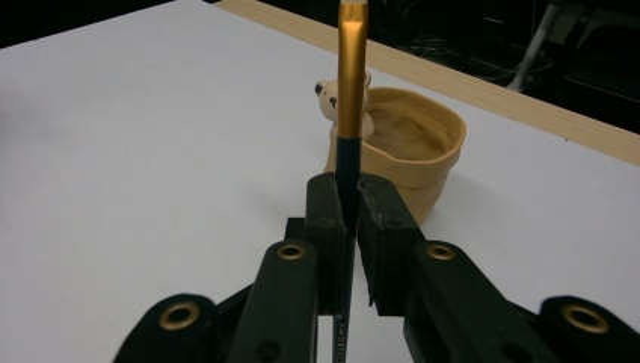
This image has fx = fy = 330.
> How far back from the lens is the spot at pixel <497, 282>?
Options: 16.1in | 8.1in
8.1in
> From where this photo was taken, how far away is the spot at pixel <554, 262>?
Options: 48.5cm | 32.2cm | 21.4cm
21.4cm
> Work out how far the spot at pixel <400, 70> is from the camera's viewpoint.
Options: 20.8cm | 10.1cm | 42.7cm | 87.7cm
42.7cm
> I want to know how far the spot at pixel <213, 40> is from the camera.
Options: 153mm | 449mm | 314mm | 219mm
449mm
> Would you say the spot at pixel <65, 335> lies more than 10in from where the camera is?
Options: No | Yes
No
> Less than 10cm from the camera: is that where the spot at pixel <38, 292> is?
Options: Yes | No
No
